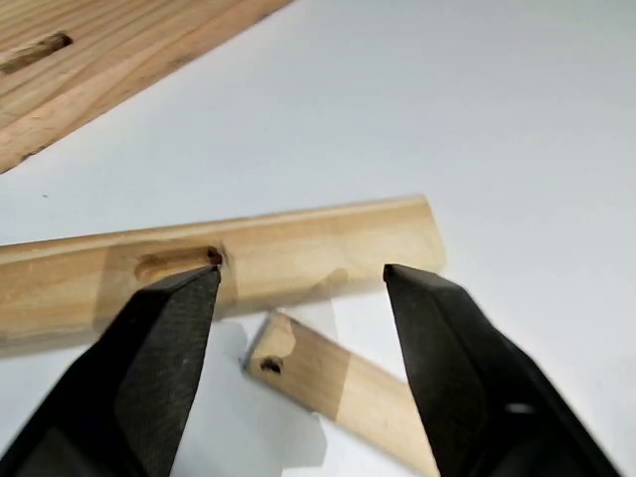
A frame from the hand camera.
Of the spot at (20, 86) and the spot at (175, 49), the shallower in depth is the spot at (20, 86).
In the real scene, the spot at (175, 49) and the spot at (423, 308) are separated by 20.6 centimeters, point to point.
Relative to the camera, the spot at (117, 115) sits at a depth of 16.3 centimeters.
